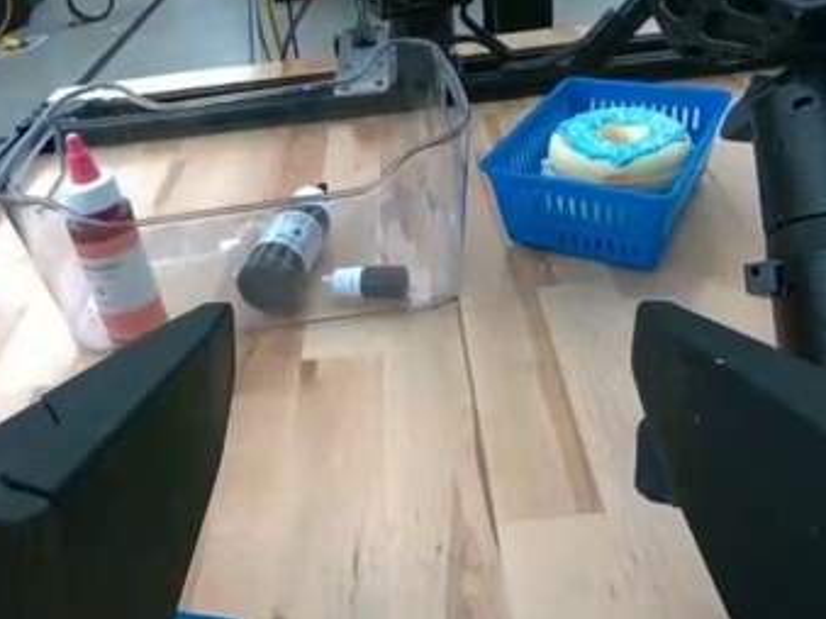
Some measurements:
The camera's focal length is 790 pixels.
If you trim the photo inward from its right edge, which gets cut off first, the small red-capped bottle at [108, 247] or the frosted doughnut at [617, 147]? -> the frosted doughnut
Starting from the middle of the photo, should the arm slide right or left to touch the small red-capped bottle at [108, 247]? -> left
